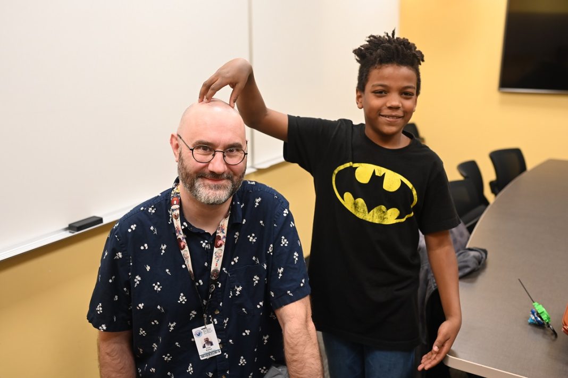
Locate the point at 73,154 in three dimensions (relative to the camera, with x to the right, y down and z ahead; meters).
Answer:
(-0.91, -0.15, 2.09)

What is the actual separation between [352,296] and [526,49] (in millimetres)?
4665

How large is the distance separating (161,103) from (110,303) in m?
1.39

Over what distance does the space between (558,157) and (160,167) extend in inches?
174

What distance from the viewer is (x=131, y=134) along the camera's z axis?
2.35 metres

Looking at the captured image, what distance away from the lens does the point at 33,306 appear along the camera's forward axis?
2037mm

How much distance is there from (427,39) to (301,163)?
4606mm

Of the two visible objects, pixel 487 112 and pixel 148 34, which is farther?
pixel 487 112

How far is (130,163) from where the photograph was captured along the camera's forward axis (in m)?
2.38

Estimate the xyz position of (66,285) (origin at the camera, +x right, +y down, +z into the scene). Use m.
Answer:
(-0.97, 0.43, 2.16)

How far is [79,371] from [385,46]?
1.97 metres

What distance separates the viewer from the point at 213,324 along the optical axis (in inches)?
54.8

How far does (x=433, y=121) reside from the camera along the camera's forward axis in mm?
5809

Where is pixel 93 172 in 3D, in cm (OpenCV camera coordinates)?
(-86, -7, 219)

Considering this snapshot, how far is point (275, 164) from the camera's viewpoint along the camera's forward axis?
362cm

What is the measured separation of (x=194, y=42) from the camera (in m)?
2.68

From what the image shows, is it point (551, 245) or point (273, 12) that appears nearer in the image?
point (551, 245)

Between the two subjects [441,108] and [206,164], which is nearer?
[206,164]

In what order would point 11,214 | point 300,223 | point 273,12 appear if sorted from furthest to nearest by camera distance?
point 300,223 > point 273,12 > point 11,214

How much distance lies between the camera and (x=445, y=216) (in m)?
1.53

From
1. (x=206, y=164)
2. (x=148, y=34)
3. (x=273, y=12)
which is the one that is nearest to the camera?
(x=206, y=164)

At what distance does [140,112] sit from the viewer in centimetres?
238

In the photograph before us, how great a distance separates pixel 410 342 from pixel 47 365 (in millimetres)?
1564
